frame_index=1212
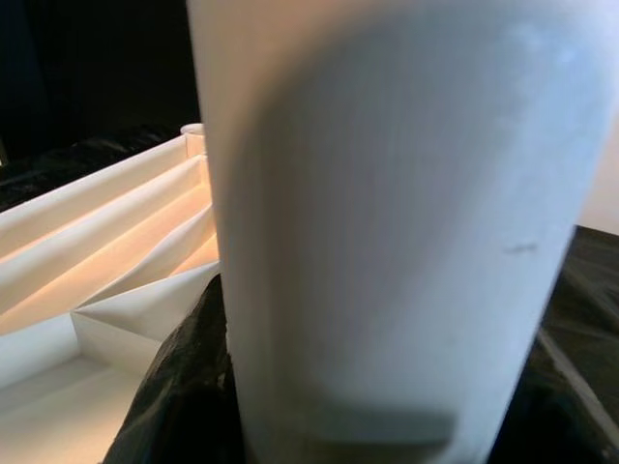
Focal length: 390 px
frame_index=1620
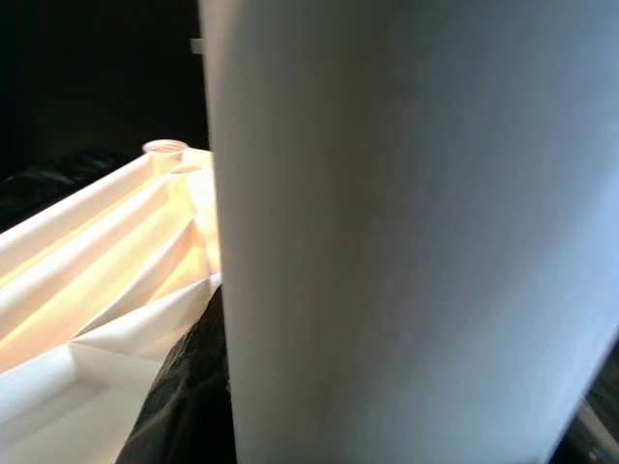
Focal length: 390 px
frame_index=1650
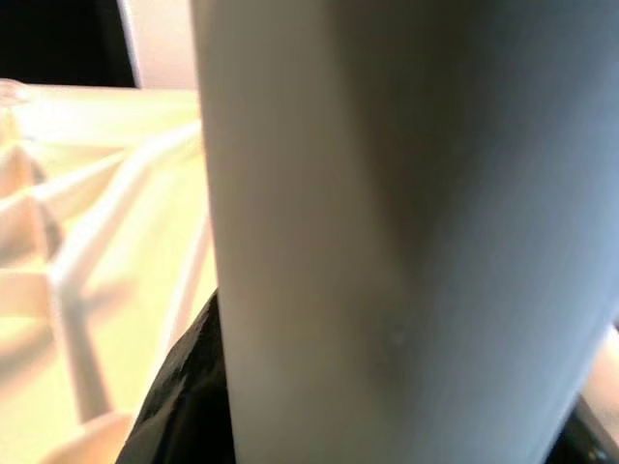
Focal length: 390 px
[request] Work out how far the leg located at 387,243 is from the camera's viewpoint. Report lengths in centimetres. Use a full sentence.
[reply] The distance between the lens and the leg located at 387,243 is 4.4 centimetres.
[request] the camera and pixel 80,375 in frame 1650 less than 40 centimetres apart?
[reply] yes
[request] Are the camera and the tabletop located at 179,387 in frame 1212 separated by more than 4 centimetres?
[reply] yes
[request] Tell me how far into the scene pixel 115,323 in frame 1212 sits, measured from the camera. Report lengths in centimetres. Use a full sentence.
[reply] Measured from the camera, pixel 115,323 in frame 1212 is 21.7 centimetres away.
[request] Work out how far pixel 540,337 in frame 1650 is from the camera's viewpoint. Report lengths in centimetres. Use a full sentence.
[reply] From the lens, pixel 540,337 in frame 1650 is about 5.0 centimetres away.
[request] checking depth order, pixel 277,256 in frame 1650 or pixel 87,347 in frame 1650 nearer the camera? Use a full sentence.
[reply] Between pixel 87,347 in frame 1650 and pixel 277,256 in frame 1650, the nearer to the camera turns out to be pixel 277,256 in frame 1650.
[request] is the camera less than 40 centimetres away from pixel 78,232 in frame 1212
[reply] yes
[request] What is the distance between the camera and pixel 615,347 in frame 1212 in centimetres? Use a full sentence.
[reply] Pixel 615,347 in frame 1212 lies at roughly 27.7 centimetres from the camera.
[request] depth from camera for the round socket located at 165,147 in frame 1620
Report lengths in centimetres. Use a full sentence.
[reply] The camera sees the round socket located at 165,147 in frame 1620 at a depth of 49.8 centimetres.
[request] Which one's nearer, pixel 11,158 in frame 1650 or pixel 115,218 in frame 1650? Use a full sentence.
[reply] Comparing how far pixel 11,158 in frame 1650 and pixel 115,218 in frame 1650 are from the camera, the nearer is pixel 115,218 in frame 1650.
